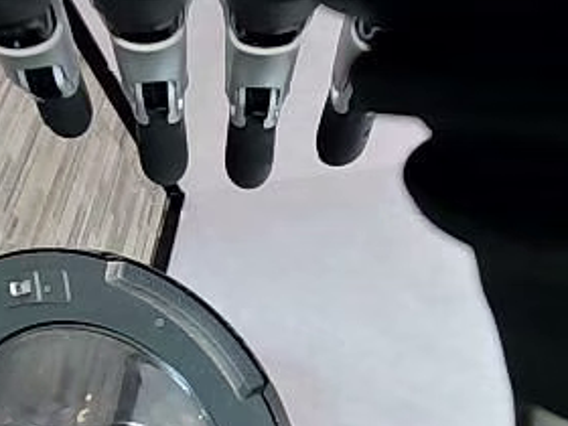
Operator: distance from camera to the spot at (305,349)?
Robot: approximately 1338 millimetres
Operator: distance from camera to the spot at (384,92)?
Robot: approximately 70 millimetres
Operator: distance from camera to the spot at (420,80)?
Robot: approximately 64 millimetres
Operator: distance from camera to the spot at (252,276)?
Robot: approximately 1480 millimetres
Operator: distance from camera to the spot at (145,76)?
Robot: approximately 156 millimetres
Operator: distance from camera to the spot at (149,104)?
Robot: approximately 168 millimetres
